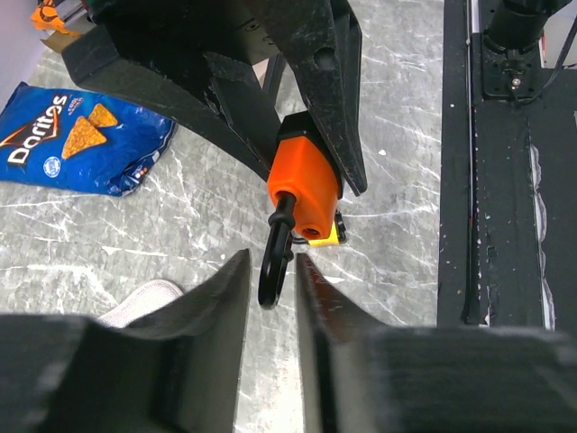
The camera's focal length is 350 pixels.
The depth of the spot at (201, 389) is three inches.
The distance between the lens and the spot at (70, 277) is eighteen inches.
The spot at (201, 389) lies at a distance from the spot at (189, 29) of about four inches.
The range from the camera to the spot at (428, 211) is seventeen inches.
Taking depth into account, the spot at (428, 211) and the spot at (70, 277) are eighteen inches apart.
Seen from the camera, the spot at (189, 29) lies at a depth of four inches.
